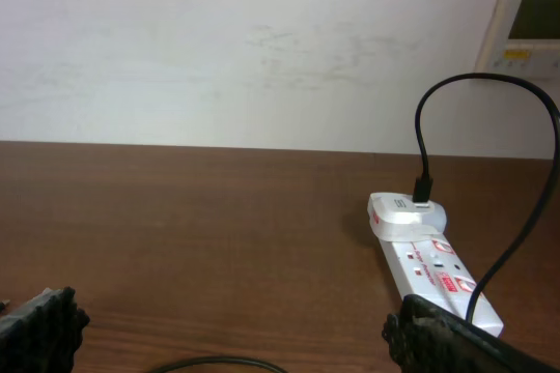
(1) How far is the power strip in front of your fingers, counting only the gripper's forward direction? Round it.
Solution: approximately 18 cm
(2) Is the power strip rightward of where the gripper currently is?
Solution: yes
